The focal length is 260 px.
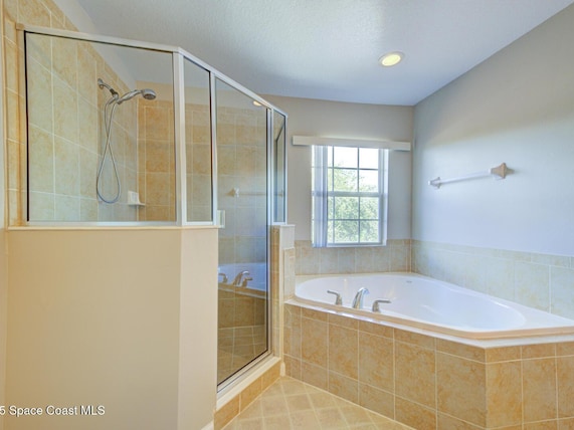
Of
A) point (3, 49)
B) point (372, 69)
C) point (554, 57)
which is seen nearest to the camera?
point (3, 49)

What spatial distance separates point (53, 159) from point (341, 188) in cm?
228

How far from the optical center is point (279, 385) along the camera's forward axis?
178 cm

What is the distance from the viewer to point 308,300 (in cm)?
189

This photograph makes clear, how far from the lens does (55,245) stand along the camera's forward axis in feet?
3.75

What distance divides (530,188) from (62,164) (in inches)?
113

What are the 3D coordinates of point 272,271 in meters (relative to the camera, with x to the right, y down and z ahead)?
(-0.11, 0.44, 1.96)

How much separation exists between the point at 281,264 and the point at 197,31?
1729 mm

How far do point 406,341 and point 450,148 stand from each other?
1822mm

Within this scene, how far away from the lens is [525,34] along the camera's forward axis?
1699 mm

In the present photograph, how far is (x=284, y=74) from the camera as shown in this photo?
2231 millimetres

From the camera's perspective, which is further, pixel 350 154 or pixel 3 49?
pixel 350 154

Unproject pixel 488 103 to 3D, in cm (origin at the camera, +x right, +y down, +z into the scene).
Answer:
(158, -87, 199)

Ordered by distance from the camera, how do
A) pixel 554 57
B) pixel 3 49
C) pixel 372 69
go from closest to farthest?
1. pixel 3 49
2. pixel 554 57
3. pixel 372 69

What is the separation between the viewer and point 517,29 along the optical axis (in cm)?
166

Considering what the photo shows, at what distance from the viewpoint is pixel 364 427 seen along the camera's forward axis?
1.43 metres

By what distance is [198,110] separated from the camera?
1465 mm

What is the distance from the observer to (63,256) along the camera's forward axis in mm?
1147

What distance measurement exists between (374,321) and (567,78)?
185 cm

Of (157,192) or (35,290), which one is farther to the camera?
(157,192)

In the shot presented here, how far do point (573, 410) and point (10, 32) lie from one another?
125 inches

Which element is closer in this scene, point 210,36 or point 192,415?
point 192,415

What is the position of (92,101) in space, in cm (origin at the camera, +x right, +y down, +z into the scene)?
(-124, -72, 165)
